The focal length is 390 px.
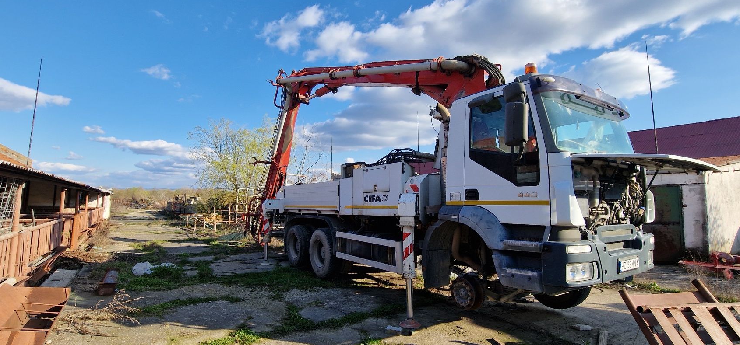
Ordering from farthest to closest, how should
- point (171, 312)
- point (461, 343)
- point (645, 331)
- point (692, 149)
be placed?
point (692, 149) > point (171, 312) > point (461, 343) > point (645, 331)

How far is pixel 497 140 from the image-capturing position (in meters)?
4.63

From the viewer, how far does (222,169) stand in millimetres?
29140

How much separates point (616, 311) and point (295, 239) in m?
6.63

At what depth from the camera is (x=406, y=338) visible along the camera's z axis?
15.6ft

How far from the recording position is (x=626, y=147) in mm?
4897

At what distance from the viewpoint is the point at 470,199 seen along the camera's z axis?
4.83m

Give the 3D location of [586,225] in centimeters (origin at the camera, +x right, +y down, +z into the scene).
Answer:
(227, 56, 410)

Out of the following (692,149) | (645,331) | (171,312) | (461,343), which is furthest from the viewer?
(692,149)

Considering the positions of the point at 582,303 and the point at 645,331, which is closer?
the point at 645,331

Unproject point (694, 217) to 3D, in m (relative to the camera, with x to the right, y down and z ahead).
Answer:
(8.50, 1.19, 10.20)

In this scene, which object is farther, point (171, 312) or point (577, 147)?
point (171, 312)

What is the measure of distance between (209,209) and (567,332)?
29400 millimetres

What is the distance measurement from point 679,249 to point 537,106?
29.9 feet

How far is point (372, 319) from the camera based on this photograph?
5467mm

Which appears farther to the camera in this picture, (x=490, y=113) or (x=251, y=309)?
(x=251, y=309)

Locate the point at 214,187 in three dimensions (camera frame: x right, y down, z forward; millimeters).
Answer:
(-11608, 1136, 29464)

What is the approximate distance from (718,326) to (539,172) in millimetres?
2178

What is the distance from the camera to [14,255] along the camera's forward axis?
613 cm

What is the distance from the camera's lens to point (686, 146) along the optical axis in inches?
646

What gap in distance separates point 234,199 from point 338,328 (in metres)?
24.7

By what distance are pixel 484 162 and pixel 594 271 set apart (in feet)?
5.31

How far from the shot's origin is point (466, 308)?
4.88 metres
